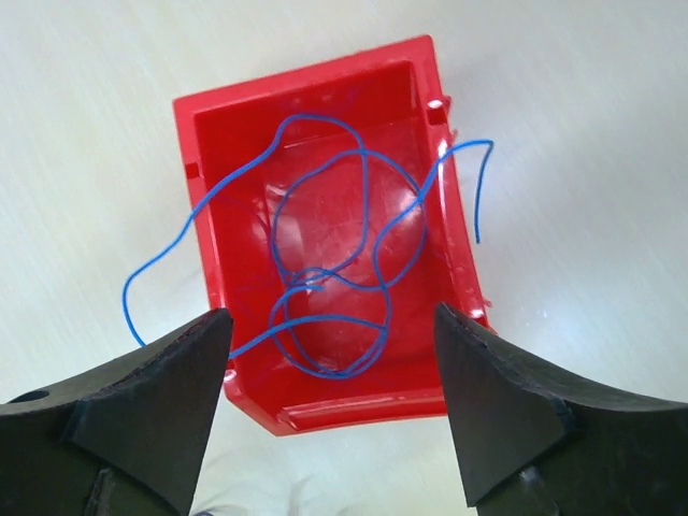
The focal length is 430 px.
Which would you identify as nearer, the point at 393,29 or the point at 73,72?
the point at 393,29

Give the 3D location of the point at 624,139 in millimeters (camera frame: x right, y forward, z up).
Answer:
(156, 236, 68)

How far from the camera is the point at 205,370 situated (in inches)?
4.77

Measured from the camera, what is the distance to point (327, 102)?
0.204 metres

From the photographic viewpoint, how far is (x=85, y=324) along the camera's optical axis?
290mm

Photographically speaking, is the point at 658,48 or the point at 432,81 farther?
the point at 658,48

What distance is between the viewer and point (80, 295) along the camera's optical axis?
290 millimetres

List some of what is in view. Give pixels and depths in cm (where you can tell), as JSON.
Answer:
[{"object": "blue cable", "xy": [364, 215]}, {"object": "red bin", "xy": [192, 161], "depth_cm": 19.5}]

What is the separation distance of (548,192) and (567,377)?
18.7 cm

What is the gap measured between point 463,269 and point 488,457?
9.4 centimetres

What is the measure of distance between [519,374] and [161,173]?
26.2 cm

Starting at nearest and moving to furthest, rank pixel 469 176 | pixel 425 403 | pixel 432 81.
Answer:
pixel 432 81 → pixel 425 403 → pixel 469 176

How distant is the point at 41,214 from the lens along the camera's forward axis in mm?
293

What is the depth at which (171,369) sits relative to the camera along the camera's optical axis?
0.098 m

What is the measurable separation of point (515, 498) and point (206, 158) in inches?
7.05

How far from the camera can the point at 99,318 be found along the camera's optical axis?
0.945 feet

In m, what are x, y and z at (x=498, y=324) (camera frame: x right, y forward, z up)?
(0.089, 0.249, -0.037)

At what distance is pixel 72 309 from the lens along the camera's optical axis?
0.954 ft
